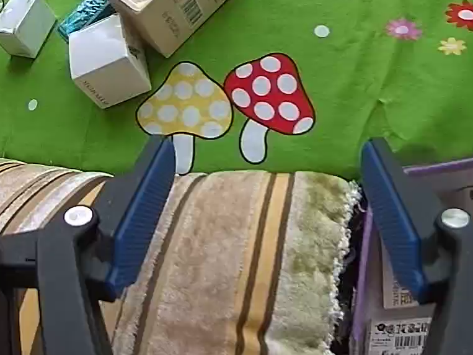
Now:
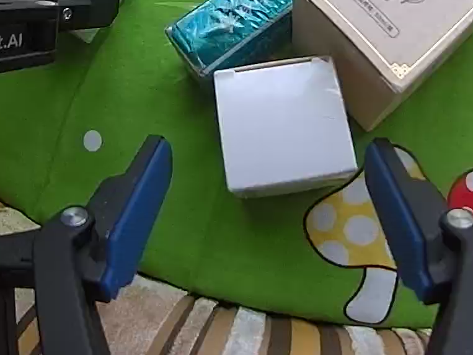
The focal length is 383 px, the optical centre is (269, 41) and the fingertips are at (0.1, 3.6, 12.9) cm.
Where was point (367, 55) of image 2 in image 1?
[125, 3]
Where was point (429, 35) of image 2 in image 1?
out of view
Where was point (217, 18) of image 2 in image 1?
[76, 15]
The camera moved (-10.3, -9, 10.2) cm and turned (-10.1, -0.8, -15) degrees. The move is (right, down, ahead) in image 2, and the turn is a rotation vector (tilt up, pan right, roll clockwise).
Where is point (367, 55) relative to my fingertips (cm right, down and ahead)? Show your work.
Match in image 1: (125, 3)
Lens distortion: too large to triangulate
Estimated depth ≈ 11.6 cm
Right of the camera = (x - centre x) · depth / focal length = (367 - 269) · 11.6 / 383 = 3.0 cm
Down from the camera = (y - centre y) · depth / focal length = (55 - 41) · 11.6 / 383 = 0.4 cm
Offset = (right, down, depth) - fingertips = (3.0, 0.4, 11.6) - (0.1, 3.6, 12.9) = (2.9, -3.2, -1.3) cm
Is that point where the fingertips would close? no
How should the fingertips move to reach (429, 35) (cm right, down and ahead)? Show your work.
Match in image 1: out of view, so can't triangulate
Estimated depth ≈ 11.8 cm
Right of the camera ≈ 5.3 cm
Down from the camera ≈ -0.2 cm
Offset = (right, down, depth) - fingertips = (5.3, -0.2, 11.8) - (0.1, 3.6, 12.9) = (5.2, -3.8, -1.1) cm
Is that point where the fingertips would close? no
